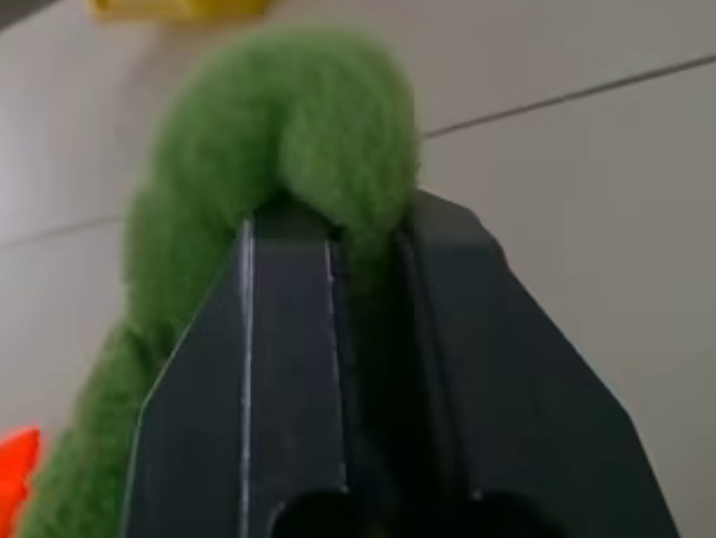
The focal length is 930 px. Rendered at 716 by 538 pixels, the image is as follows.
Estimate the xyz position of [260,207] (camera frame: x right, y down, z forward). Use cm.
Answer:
(-0.9, -0.6, 8.6)

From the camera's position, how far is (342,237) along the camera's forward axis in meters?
0.08

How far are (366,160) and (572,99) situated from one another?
6.86 inches

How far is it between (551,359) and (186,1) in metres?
0.36

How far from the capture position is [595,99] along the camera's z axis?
9.34 inches

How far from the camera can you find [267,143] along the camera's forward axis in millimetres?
89

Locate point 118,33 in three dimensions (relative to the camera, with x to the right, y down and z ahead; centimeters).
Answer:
(-13.4, -13.2, 49.6)

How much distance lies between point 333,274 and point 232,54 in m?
0.03

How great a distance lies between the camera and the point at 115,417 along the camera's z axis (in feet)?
0.31

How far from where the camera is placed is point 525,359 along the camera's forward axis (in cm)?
6.9

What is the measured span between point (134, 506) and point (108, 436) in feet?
0.12

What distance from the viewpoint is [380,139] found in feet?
0.27

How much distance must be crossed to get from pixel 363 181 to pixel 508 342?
0.065 ft

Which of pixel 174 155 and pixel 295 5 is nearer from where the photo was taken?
pixel 174 155

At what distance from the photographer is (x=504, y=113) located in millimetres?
257

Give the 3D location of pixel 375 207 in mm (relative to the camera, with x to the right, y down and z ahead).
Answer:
(1, -5, 80)

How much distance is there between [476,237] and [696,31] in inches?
7.05

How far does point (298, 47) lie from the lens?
0.09m

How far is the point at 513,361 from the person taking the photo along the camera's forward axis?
0.225ft
